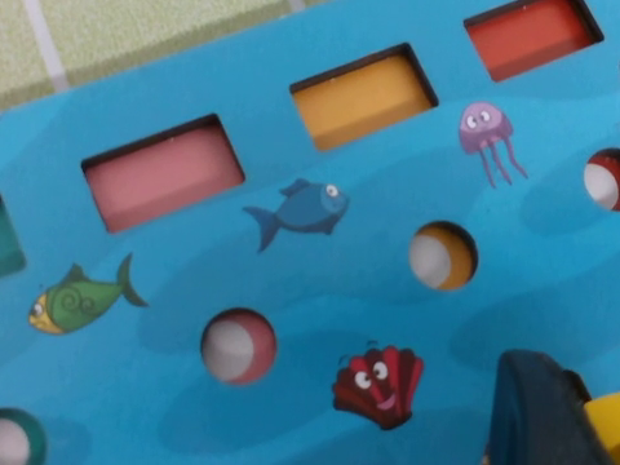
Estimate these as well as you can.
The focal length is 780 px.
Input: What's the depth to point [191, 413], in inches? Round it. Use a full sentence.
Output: The camera sees point [191, 413] at a depth of 5 in.
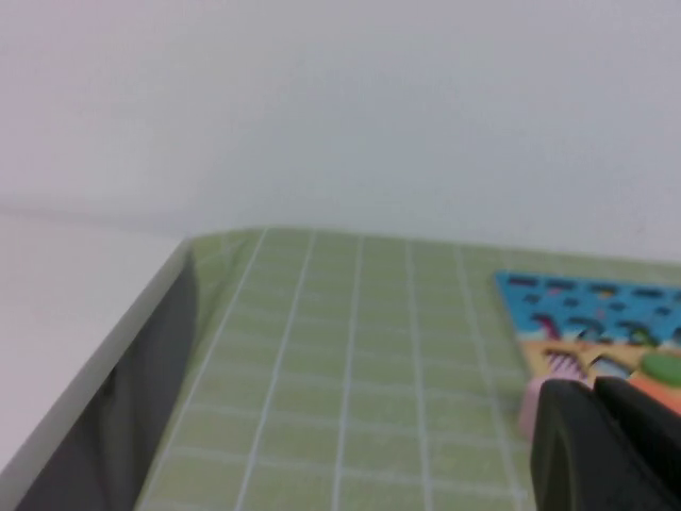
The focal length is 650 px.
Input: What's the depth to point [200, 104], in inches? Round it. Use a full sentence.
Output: The camera sees point [200, 104] at a depth of 26 in.
